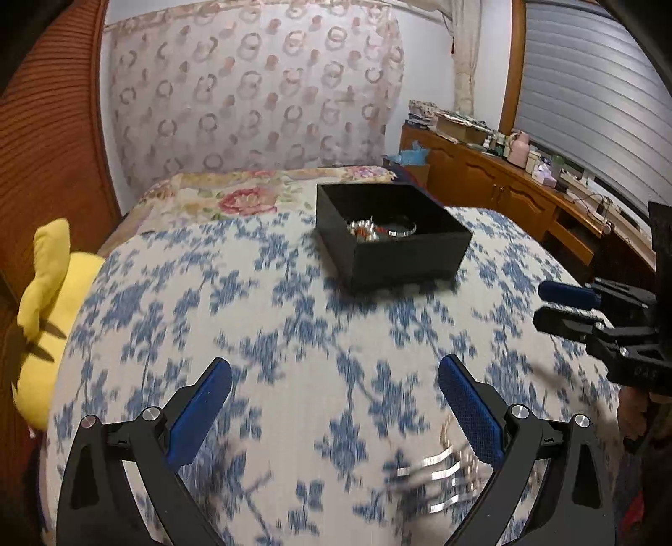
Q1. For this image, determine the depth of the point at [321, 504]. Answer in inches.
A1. 4.2 in, roughly.

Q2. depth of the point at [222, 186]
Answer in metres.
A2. I'd estimate 1.117 m.

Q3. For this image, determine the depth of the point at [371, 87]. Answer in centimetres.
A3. Depth: 161.0 cm.

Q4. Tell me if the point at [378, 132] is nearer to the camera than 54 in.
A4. nope

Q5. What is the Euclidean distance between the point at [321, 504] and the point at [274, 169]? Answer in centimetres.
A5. ~213.5 cm

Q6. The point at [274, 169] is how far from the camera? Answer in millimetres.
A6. About 1891 mm.

